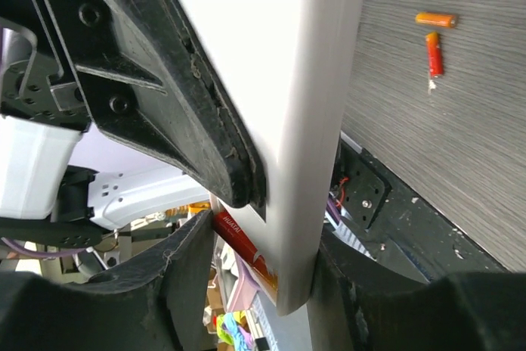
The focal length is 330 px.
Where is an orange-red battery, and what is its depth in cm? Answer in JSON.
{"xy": [436, 68], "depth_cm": 30.4}
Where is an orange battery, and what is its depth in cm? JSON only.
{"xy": [444, 20], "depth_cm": 29.4}
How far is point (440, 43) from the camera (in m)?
0.307
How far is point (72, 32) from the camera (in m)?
0.104
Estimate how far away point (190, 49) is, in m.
0.079
